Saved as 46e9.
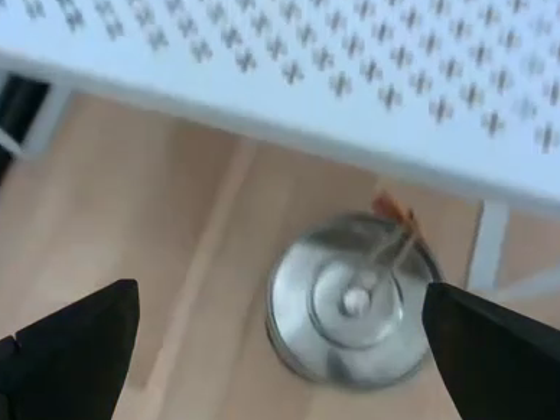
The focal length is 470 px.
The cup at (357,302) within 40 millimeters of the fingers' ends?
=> no
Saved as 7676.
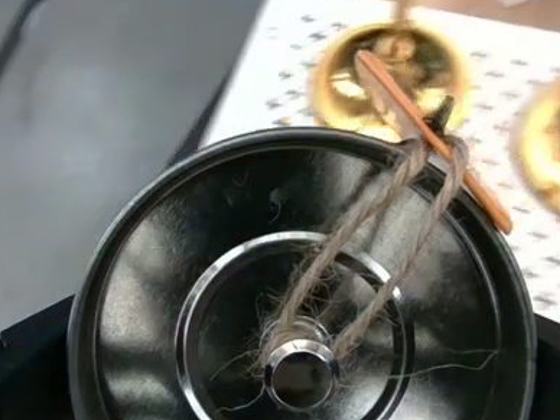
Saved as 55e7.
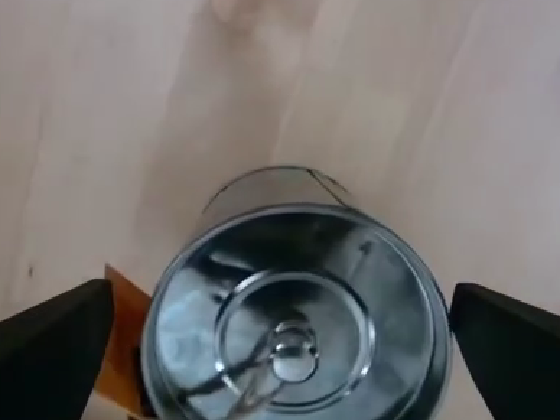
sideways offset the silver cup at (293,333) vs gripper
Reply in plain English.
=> Roughly 4 millimeters right for the silver cup at (293,333).
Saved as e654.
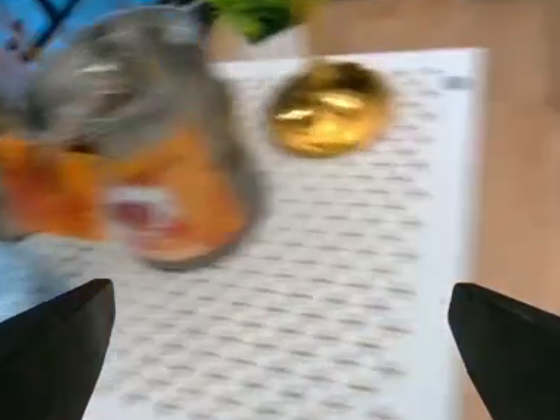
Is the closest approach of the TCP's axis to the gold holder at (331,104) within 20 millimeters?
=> no
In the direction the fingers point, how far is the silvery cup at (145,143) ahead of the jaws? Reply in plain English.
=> About 63 millimeters.
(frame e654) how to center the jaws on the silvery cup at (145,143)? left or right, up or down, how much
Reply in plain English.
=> 42 millimeters left and 25 millimeters up to line up with the silvery cup at (145,143).
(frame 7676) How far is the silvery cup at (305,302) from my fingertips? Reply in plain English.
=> That's about 25 millimeters.
